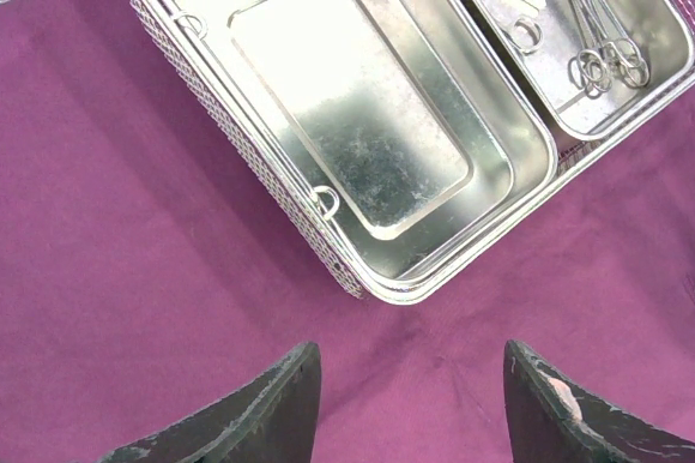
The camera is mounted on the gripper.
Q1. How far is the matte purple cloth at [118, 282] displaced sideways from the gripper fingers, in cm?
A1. left: 16.6 centimetres

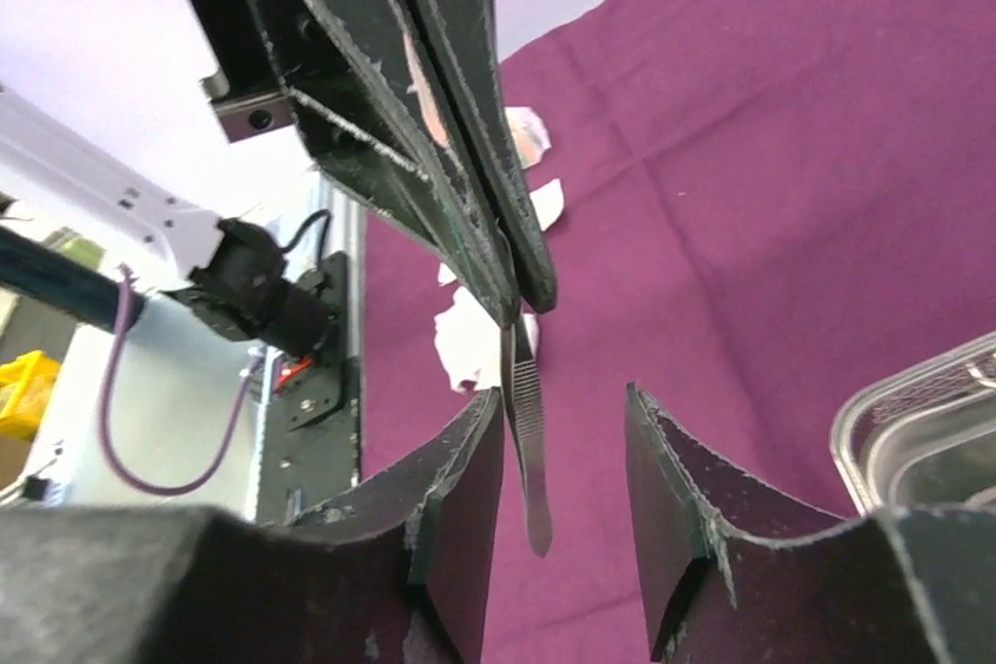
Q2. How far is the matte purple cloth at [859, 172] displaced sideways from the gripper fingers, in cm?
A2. right: 18.9 centimetres

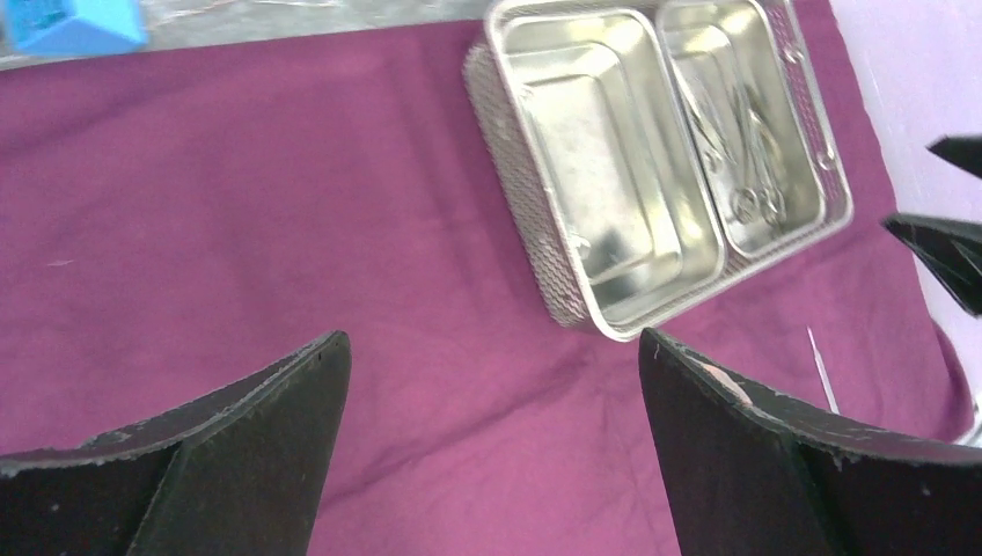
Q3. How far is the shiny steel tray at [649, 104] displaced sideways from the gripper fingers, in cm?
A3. right: 13.8 centimetres

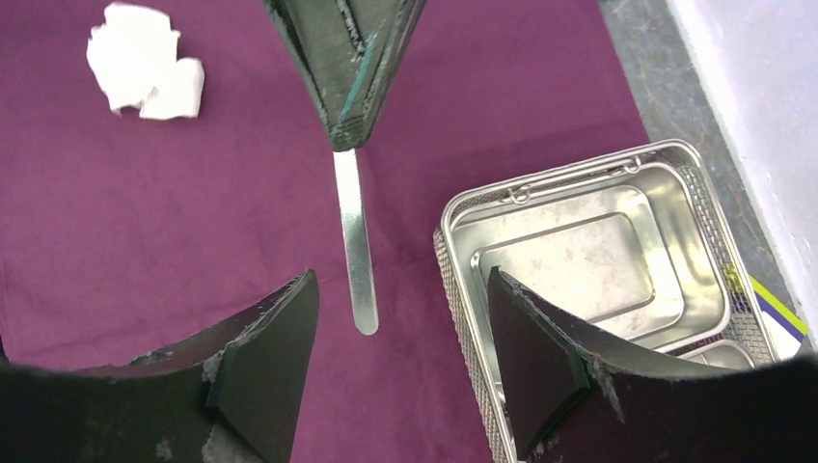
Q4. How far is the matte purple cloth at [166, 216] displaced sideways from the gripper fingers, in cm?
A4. left: 19.7 centimetres

